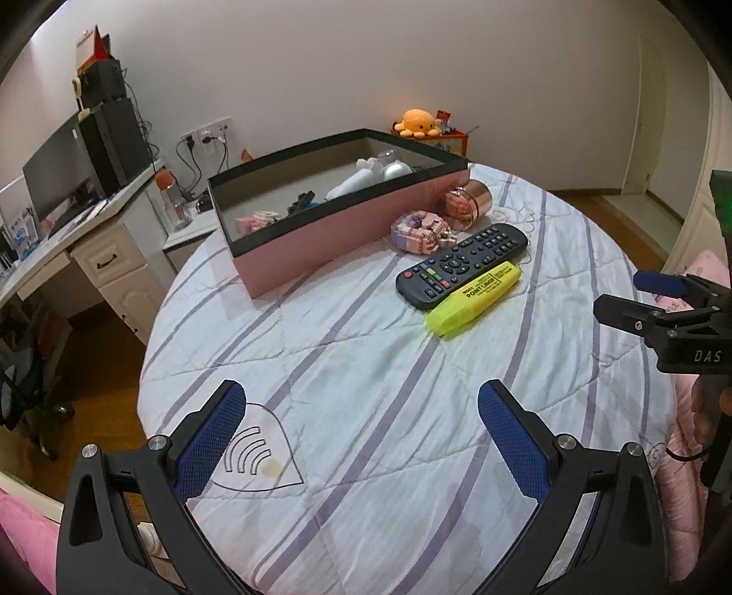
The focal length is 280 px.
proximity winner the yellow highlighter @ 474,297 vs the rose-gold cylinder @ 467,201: The yellow highlighter
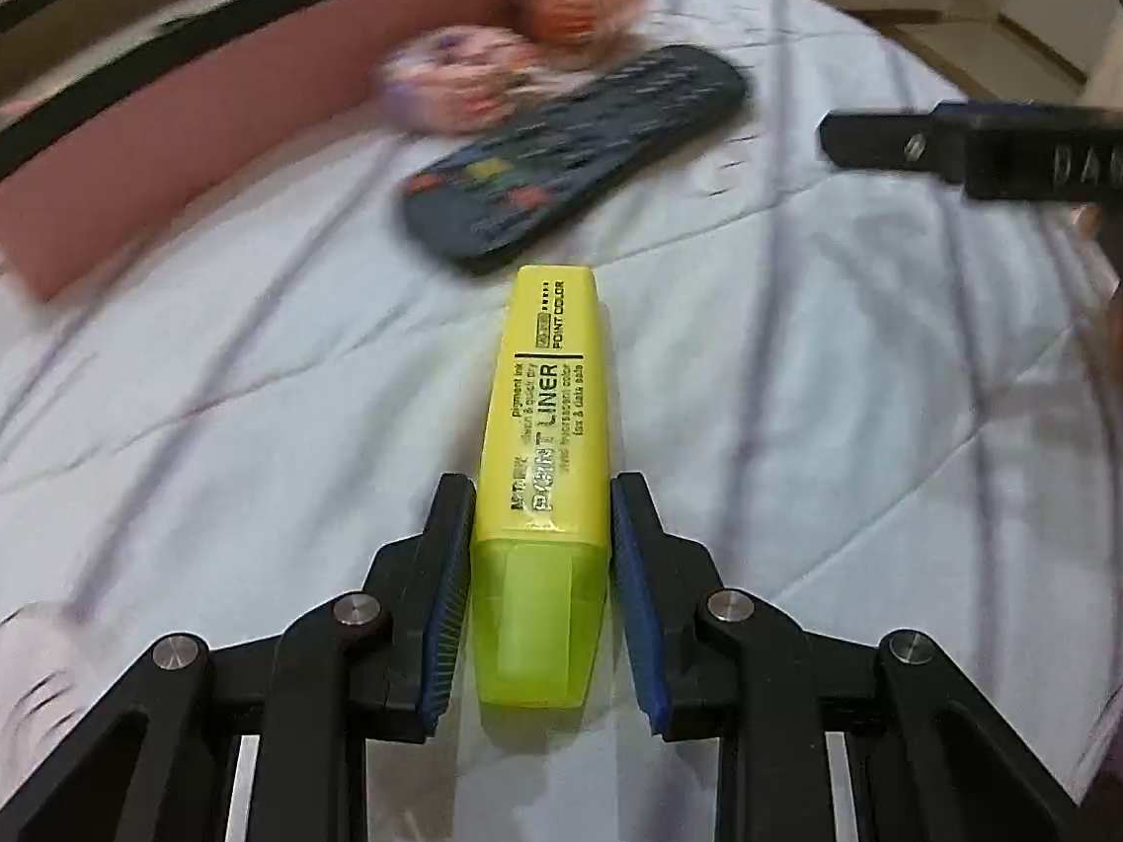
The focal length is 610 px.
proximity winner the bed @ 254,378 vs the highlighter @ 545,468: The highlighter
